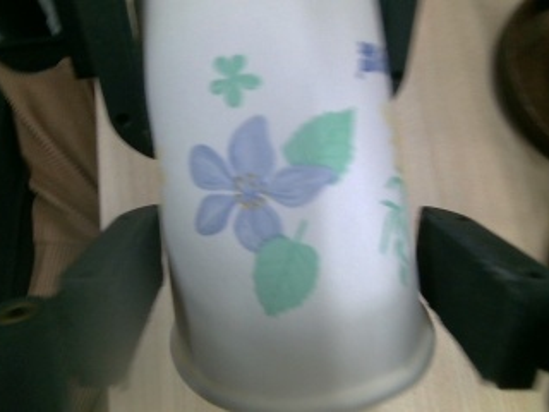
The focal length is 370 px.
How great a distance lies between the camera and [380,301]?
0.063 meters

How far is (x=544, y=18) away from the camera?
17.1 centimetres

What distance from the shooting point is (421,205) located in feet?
0.546

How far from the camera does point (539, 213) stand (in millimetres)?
166

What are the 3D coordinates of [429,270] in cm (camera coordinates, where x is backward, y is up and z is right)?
(-8.3, -1.4, 3.4)

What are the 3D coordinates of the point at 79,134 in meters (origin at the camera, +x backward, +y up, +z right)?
(-0.250, 0.049, -0.135)

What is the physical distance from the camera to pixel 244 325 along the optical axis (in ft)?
0.201

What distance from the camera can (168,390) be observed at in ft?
0.492

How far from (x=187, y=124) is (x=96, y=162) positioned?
215 millimetres

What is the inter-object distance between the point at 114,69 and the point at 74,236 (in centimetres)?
19.2

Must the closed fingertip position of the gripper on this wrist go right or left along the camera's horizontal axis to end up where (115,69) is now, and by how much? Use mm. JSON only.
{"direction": "left", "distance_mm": 35}

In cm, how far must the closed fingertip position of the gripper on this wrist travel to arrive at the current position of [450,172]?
9.6

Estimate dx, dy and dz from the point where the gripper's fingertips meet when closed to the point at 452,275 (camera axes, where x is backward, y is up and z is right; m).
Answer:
(0.037, -0.007, 0.032)

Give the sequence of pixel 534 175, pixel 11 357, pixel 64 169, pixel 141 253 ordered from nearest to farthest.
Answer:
pixel 11 357, pixel 141 253, pixel 534 175, pixel 64 169

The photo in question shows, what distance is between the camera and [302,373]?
0.061m

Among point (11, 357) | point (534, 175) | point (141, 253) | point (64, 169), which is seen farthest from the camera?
point (64, 169)

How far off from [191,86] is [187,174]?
0.047 feet

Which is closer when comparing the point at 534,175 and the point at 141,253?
the point at 141,253

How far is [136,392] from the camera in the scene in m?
0.150

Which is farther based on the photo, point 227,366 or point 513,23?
point 513,23

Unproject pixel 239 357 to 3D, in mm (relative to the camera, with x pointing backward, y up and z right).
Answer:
(-63, -26, -6)

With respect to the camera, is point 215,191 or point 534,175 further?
point 534,175

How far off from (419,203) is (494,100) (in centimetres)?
6.2

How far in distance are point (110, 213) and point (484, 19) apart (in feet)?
0.653

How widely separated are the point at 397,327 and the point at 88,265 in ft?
0.181

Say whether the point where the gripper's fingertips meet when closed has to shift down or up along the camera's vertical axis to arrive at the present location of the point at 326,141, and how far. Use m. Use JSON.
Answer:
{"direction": "up", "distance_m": 0.016}

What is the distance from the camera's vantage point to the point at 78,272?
0.062 m
